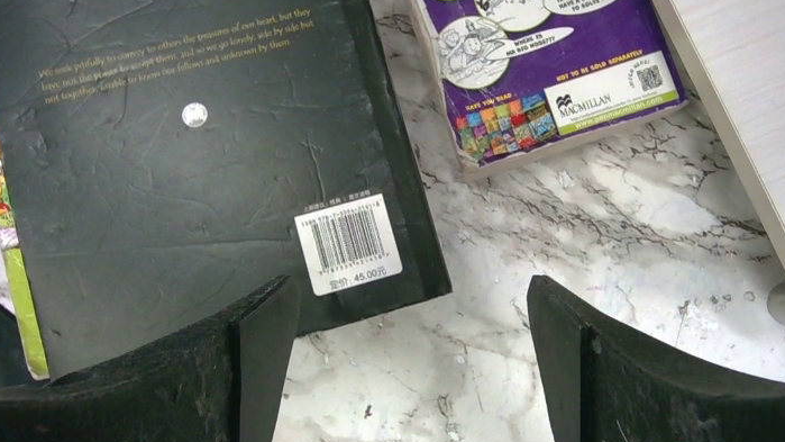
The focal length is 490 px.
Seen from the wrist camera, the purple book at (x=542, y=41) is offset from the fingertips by 7.1 centimetres to the right.
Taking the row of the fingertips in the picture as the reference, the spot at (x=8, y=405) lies below it.
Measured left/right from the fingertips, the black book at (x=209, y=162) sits 7.8 centimetres to the left.
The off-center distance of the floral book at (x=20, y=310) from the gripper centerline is 15.3 centimetres to the left.
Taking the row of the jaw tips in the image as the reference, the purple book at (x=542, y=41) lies above it.
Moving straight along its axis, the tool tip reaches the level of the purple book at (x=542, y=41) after 17.0 centimetres.
